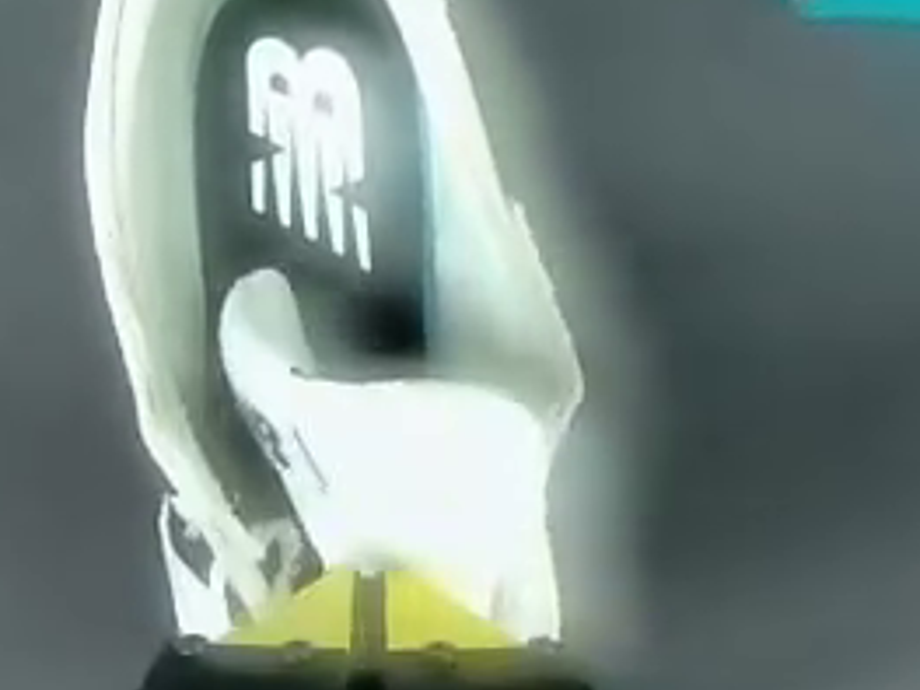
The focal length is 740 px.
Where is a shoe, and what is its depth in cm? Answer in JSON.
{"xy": [281, 113], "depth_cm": 17.9}
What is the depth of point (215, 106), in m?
0.18
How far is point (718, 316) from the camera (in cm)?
21.7
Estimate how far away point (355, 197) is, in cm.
17.9
